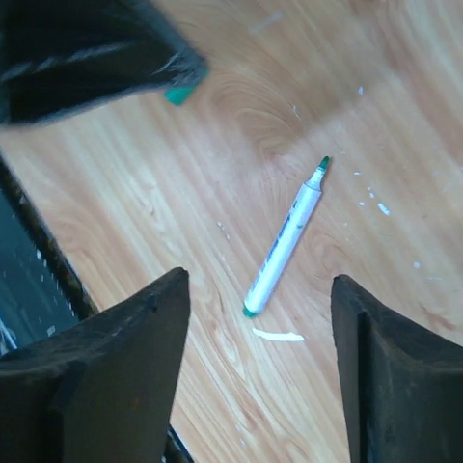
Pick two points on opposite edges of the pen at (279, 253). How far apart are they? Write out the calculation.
Actual size ≈ 11.2 cm
Opposite edges: (248, 316), (328, 156)
Size in the image = √((328 − 248)² + (316 − 156)²) = 179 px
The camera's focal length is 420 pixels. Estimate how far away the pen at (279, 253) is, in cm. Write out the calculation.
Depth = focal length × actual size ÷ size in the image = 420 × 11.2 ÷ 179 = 26.3 cm
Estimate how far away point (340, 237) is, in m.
0.254
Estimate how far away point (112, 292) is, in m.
0.299
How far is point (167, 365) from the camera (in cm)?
11.9
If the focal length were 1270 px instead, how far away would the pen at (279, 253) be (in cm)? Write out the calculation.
Depth = focal length × actual size ÷ size in the image = 1270 × 11.2 ÷ 179 = 79.5 cm
